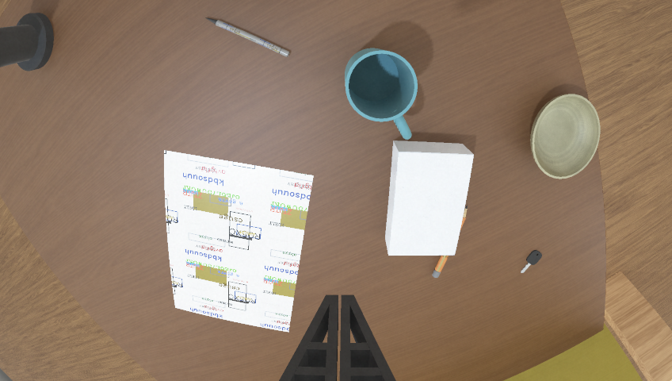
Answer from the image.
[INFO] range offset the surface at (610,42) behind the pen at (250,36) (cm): 56.5
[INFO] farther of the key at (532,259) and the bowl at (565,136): key
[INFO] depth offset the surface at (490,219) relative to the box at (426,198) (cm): 6.2
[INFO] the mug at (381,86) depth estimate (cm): 39.5
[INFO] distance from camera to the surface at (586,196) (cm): 45.3
